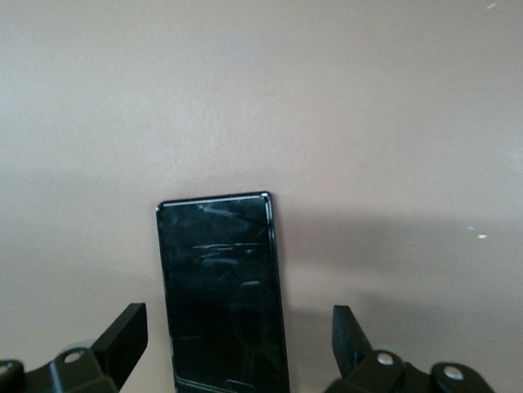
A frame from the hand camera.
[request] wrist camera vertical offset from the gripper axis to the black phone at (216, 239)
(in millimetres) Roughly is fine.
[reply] 31mm up
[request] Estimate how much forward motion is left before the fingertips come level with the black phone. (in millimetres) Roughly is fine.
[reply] Roughly 33mm
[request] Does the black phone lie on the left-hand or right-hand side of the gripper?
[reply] Left
